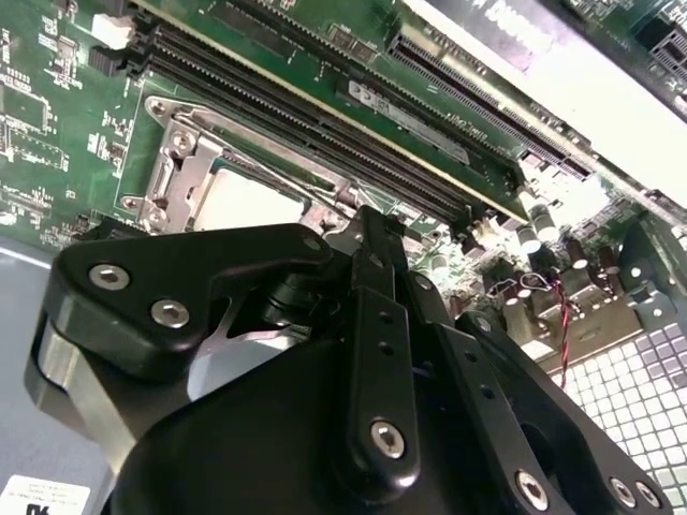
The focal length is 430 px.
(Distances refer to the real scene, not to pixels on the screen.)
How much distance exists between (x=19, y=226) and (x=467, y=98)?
21.8cm

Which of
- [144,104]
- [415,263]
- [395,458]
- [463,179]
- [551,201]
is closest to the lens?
[395,458]

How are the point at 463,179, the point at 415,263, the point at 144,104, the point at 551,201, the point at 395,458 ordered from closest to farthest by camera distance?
the point at 395,458 < the point at 463,179 < the point at 144,104 < the point at 551,201 < the point at 415,263

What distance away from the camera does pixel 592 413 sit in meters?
0.18

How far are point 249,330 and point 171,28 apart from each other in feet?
0.33

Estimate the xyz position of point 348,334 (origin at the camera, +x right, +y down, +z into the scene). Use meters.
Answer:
(0.001, 0.016, 0.086)

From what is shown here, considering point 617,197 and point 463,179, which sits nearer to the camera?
point 463,179

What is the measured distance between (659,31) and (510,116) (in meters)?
0.04

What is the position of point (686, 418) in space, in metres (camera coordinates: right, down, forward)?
(0.127, 0.060, 0.155)

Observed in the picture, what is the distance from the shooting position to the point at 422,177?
0.17 m

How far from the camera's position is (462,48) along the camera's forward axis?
0.07m

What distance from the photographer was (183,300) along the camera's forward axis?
2.94 inches

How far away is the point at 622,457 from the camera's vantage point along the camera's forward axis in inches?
3.32

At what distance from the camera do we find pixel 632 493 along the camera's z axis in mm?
76

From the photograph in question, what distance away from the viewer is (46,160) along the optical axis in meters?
0.18

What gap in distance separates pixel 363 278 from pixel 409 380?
36mm

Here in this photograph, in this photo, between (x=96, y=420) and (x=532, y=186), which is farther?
(x=532, y=186)

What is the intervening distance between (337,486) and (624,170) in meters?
0.08

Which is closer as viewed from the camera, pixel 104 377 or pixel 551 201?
pixel 104 377

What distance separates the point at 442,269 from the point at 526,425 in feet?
0.36

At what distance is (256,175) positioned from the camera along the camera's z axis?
0.17 metres

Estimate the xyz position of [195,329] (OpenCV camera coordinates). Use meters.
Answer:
(-0.024, 0.012, 0.071)

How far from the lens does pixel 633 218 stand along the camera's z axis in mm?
180
